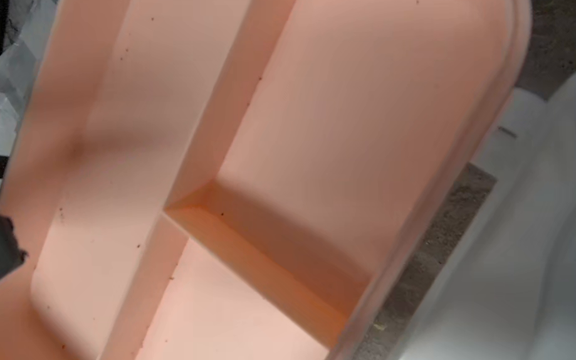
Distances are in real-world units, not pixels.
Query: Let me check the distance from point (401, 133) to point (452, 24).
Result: 3.2 centimeters
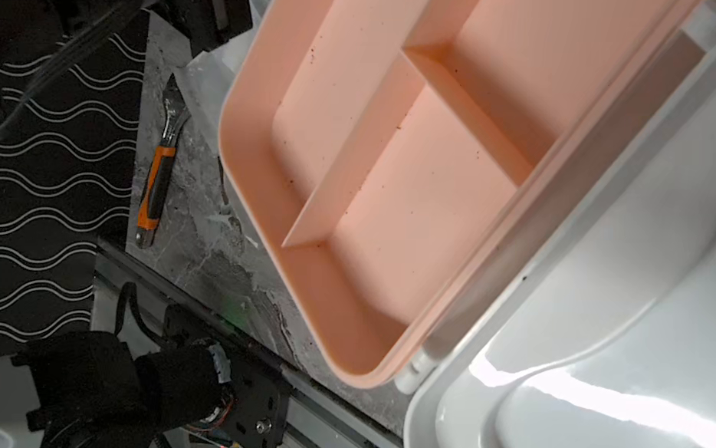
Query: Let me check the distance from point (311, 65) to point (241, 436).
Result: 33.7 centimeters
